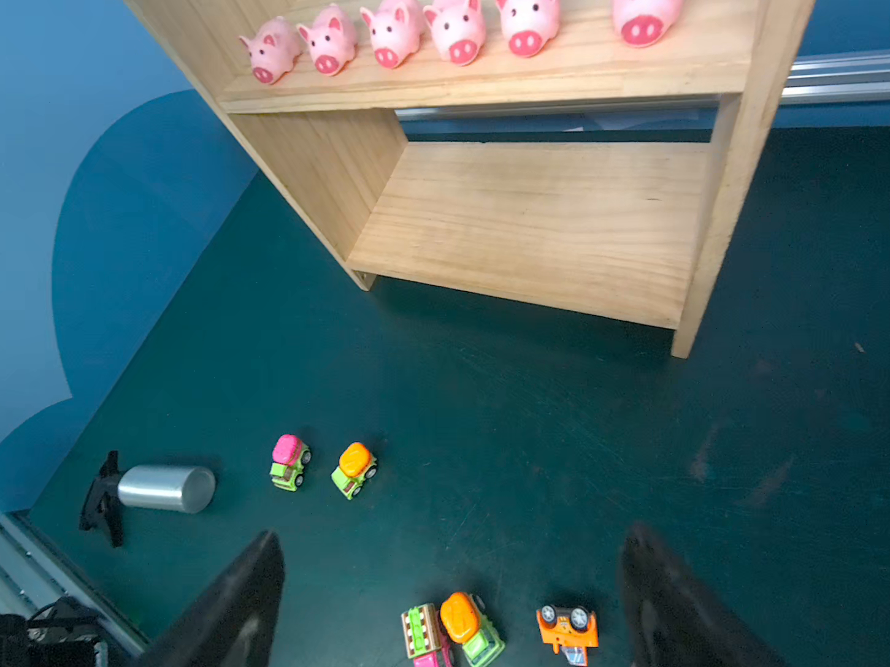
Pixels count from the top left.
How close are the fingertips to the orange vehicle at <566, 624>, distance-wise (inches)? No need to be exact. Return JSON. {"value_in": 11}
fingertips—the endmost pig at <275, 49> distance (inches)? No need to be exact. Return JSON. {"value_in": 13}
